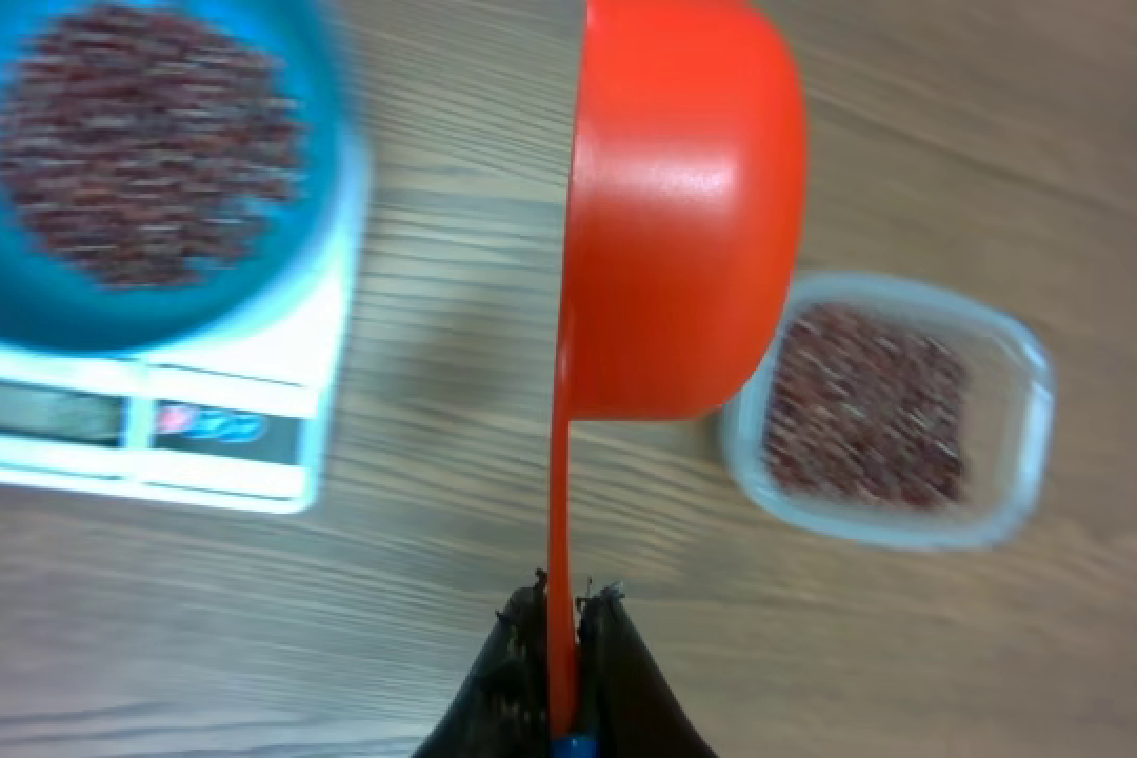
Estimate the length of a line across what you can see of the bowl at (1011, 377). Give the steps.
Physical size ≈ 12.2 cm
Edge pixels: (863, 542), (915, 282)
Apparent size = sqrt((915 - 863)^2 + (542 - 282)^2) = 265 px
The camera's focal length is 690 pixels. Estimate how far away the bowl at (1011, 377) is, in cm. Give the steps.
Distance from the camera = focal length * physical size / apparent size = 690 * 12.2 / 265 = 31.8 cm
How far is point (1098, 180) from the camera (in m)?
0.42
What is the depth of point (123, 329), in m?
0.25
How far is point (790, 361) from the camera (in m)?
0.34
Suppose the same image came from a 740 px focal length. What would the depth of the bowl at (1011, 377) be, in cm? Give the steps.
Distance from the camera = focal length * physical size / apparent size = 740 * 12.2 / 265 = 34.1 cm
